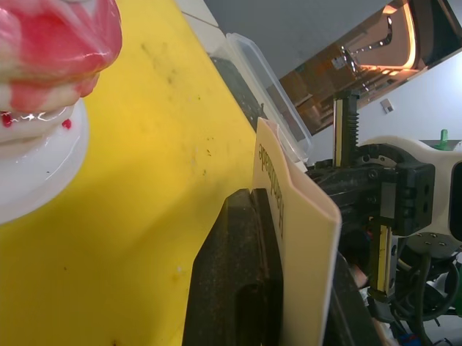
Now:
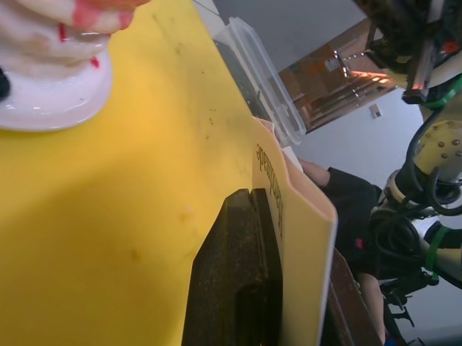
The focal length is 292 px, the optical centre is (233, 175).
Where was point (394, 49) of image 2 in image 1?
moved
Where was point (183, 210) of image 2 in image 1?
[177, 266]
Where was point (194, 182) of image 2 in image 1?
[189, 229]
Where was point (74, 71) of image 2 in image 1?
[40, 142]
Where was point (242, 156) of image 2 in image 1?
[244, 184]
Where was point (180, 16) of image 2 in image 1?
[173, 39]
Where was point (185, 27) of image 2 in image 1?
[179, 50]
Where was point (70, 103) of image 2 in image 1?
[37, 179]
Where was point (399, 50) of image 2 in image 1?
moved
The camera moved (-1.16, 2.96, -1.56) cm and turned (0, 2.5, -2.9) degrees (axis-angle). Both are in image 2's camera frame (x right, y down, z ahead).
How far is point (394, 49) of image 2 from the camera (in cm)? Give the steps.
Match in image 1: it moved, so can't triangulate
Depth by eye ≈ 21.4 cm
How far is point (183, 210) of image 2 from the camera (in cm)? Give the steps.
Match in image 1: (177, 266)
Lens distortion: small
Without the rotation = (177, 266) rotated by (0, -2.5, 2.9) degrees = (159, 264)
Shift in y = 264 - 210 = 54 px
Pixels from centre = 264 - 175 = 89 px
Depth = (focal length × move down - pixels from centre × move ahead) / shift = (292 × 2.96 - 89 × (-1.56)) / 54 = (864.32 - (-138.84)) / 54 = 1003.16 / 54 = 18.6 cm
